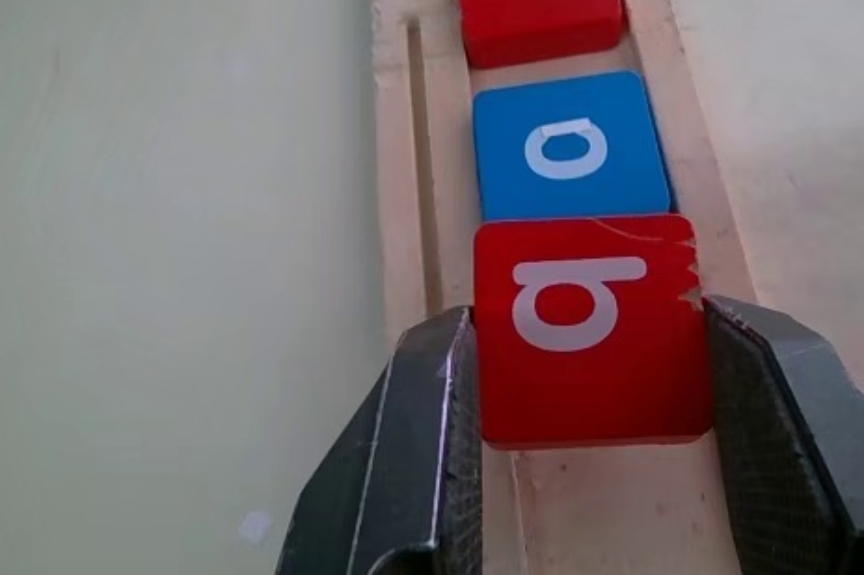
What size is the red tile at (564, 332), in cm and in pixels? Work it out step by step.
Real size ≈ 2.9 cm
Edge pixels: (480, 337), (703, 326)
Size in pixels = √((703 - 480)² + (337 - 326)²) = 223 px
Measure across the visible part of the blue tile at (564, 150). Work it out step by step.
Real size ≈ 3.1 cm
Edge pixels: (476, 161), (656, 140)
Size in pixels = √((656 - 476)² + (161 - 140)²) = 181 px
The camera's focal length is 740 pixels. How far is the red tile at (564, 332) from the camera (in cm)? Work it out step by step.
Depth = focal length · real size / size in pixels = 740 · 2.9 / 223 = 9.6 cm
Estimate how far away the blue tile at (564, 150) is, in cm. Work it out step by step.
Depth = focal length · real size / size in pixels = 740 · 3.1 / 181 = 12.7 cm
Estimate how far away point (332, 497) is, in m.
0.064
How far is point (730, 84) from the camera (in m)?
0.142
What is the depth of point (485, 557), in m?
0.106
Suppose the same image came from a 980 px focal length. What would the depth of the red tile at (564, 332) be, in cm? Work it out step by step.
Depth = focal length · real size / size in pixels = 980 · 2.9 / 223 = 12.7 cm
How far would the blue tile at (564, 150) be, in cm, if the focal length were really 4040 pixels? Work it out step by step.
Depth = focal length · real size / size in pixels = 4040 · 3.1 / 181 = 69.2 cm
